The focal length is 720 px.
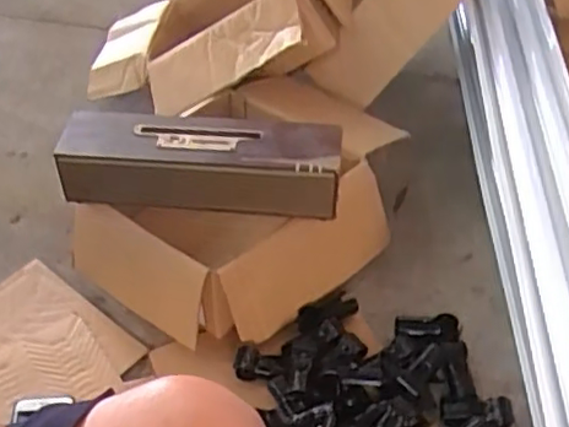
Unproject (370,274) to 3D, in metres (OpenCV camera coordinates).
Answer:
(0.128, 0.091, 1.092)

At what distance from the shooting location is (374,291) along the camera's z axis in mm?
1062

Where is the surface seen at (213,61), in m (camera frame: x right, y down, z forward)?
(-0.127, -0.271, 1.308)

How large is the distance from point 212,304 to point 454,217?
1.383 ft

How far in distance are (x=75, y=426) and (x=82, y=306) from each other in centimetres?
62.9

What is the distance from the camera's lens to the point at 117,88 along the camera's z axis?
151.3cm

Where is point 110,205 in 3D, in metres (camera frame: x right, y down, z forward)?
(-0.251, -0.012, 1.030)

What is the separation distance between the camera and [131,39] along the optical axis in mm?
1577

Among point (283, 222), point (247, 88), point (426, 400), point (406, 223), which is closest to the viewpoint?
point (426, 400)

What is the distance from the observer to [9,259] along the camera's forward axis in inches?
46.33

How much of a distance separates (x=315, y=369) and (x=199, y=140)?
13.83 inches

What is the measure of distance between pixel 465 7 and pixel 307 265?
0.595 m

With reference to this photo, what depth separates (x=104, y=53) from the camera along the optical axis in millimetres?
1633

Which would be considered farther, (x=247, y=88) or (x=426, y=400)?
(x=247, y=88)

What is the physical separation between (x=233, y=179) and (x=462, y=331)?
14.53 inches

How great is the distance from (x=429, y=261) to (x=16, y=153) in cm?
84.3

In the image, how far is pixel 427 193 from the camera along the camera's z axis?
121.0 centimetres

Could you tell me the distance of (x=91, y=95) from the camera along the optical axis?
157.7 centimetres

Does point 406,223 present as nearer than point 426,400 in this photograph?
No

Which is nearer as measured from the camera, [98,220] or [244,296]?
[244,296]

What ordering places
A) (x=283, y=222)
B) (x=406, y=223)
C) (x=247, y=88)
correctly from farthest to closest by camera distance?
(x=247, y=88)
(x=406, y=223)
(x=283, y=222)

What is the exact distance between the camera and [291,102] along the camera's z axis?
4.114ft

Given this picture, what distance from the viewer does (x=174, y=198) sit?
39.59 inches
